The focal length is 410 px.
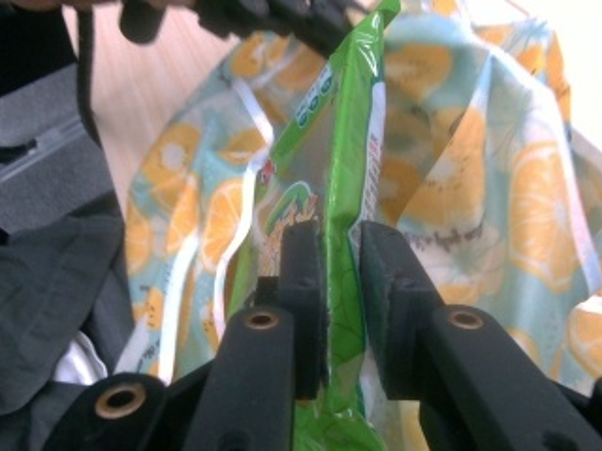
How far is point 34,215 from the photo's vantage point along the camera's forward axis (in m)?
1.239

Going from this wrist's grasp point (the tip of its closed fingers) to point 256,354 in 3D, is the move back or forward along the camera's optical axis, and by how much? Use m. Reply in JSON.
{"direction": "back", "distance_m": 0.051}

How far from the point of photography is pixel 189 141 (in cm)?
27.1

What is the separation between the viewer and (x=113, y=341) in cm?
30.0

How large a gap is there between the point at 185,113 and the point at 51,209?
45.69 inches

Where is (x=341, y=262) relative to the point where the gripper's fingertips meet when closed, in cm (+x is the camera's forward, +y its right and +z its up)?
(-2.0, 0.0, -0.2)

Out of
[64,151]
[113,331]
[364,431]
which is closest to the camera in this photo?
[364,431]

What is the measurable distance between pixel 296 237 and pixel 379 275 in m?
0.023

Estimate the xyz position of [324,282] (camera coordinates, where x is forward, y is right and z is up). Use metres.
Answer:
(0.084, 0.005, -0.012)

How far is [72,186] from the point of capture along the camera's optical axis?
4.076 feet

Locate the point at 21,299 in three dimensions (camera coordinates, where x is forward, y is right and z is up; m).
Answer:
(0.325, -0.224, -0.060)

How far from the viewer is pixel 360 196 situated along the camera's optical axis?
0.322 feet

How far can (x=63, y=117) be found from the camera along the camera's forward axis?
1.385 m

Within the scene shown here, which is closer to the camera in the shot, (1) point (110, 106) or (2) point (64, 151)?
(1) point (110, 106)

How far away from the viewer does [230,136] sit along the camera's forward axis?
25.4 cm

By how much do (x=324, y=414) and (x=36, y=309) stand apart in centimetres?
31.4

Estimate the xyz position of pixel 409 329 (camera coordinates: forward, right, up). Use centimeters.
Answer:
(7.5, 2.0, -1.9)

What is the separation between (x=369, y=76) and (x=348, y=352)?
0.071 m

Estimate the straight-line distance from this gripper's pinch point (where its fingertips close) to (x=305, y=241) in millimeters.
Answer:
20

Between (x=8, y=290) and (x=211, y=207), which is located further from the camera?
(x=8, y=290)

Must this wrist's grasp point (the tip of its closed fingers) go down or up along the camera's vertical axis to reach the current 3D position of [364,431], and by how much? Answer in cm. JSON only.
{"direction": "down", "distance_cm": 3.8}

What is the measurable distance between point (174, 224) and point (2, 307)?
0.647ft

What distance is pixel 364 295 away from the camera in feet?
0.296

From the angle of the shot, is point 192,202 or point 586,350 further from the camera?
point 192,202

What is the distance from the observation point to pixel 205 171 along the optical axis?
24.2 centimetres

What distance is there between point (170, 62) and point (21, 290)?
0.224m

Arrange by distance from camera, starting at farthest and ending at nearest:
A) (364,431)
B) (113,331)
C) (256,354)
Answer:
1. (113,331)
2. (364,431)
3. (256,354)
